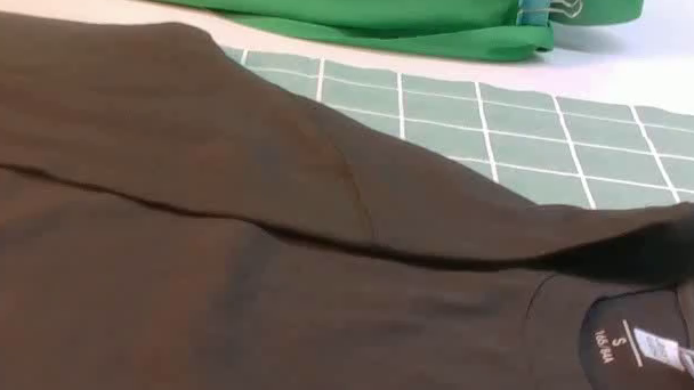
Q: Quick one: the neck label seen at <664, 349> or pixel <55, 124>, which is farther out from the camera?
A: pixel <55, 124>
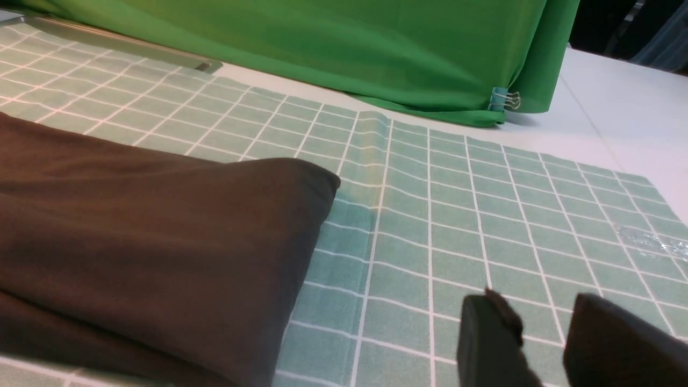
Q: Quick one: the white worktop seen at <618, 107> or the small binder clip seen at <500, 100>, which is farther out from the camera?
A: the white worktop
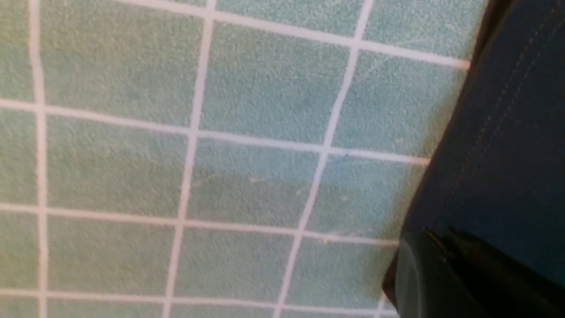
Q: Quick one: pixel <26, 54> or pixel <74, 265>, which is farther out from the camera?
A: pixel <74, 265>
